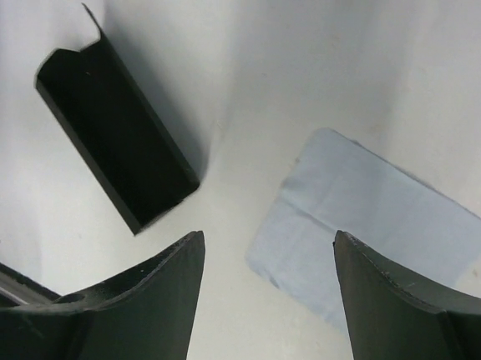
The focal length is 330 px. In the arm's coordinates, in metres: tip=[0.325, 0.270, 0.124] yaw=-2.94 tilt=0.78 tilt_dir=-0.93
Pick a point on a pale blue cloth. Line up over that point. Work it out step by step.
Pale blue cloth: pixel (340, 187)
Going straight down, the gripper lands at: (324, 198)
Error right in the image ≈ 0.012 m
Error up in the image ≈ 0.009 m
Image right, in the arm's axes = (cos(yaw), sin(yaw)) = (cos(-2.94), sin(-2.94)) = (-0.980, -0.200)
Image up, in the arm's axes = (-sin(yaw), cos(yaw)) = (0.200, -0.980)
Move = error right · image right + error up · image up = 0.012 · (-0.980, -0.200) + 0.009 · (0.200, -0.980) = (-0.010, -0.011) m
Goal = tip + move = (0.325, 0.270) + (-0.010, -0.011) = (0.315, 0.259) m
Length of the move = √((-0.010)² + (-0.011)²) = 0.015 m
Lined up already (within 0.02 m)? 0.015 < 0.02, so yes
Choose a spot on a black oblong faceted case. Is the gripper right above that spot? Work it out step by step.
Black oblong faceted case: pixel (112, 125)
Going straight down, the gripper lands at: (324, 198)
Error right in the image ≈ -0.184 m
Error up in the image ≈ 0.056 m
Image right, in the arm's axes = (cos(yaw), sin(yaw)) = (cos(-2.94), sin(-2.94)) = (-0.980, -0.200)
Image up, in the arm's axes = (-sin(yaw), cos(yaw)) = (0.200, -0.980)
Move = error right · image right + error up · image up = -0.184 · (-0.980, -0.200) + 0.056 · (0.200, -0.980) = (0.192, -0.018) m
Goal = tip + move = (0.325, 0.270) + (0.192, -0.018) = (0.517, 0.252) m
Length of the move = √(0.192² + (-0.018)²) = 0.193 m
Lined up (within 0.02 m)? 0.193 ≥ 0.02, so no
